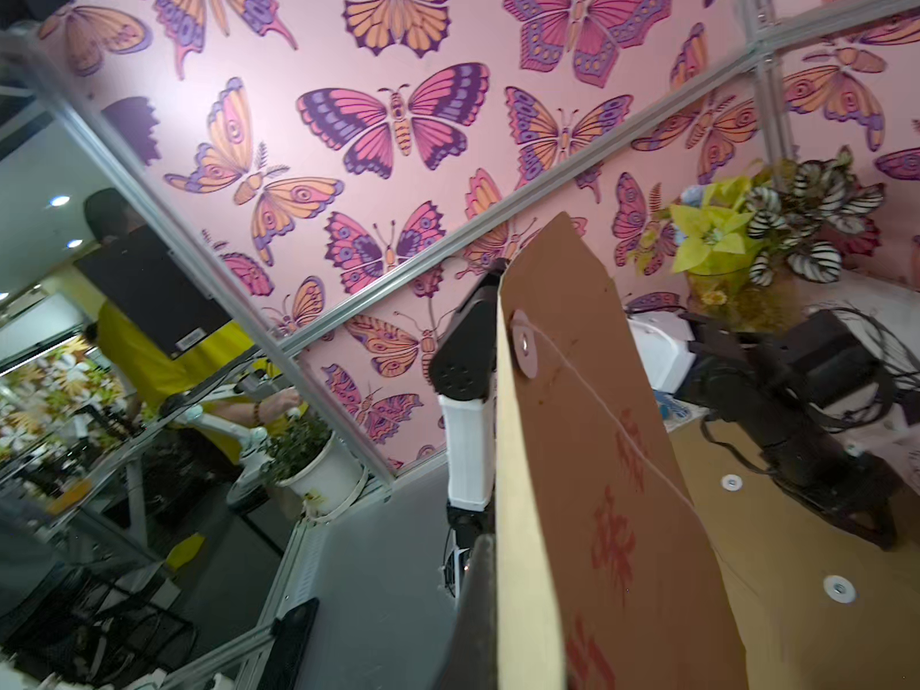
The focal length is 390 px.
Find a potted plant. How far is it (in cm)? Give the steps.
Location: (312, 466)
Opposite edges: (280, 434), (345, 508)
Apparent size = √((345 − 280)² + (508 − 434)²) = 98 px
True size ≈ 22.5 cm
Depth = focal length × true size / apparent size = 390 × 22.5 / 98 = 89.5 cm
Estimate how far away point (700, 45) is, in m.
0.668
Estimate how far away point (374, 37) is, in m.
0.617
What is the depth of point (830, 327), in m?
0.350
